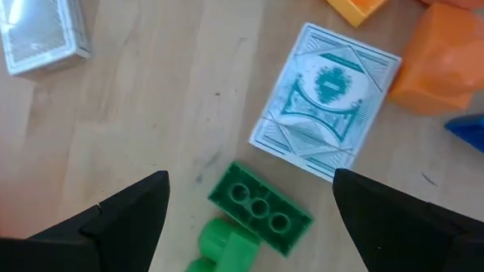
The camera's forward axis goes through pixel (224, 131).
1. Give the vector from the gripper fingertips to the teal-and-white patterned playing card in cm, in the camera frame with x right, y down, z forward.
[6.3, -5.6, 6.4]
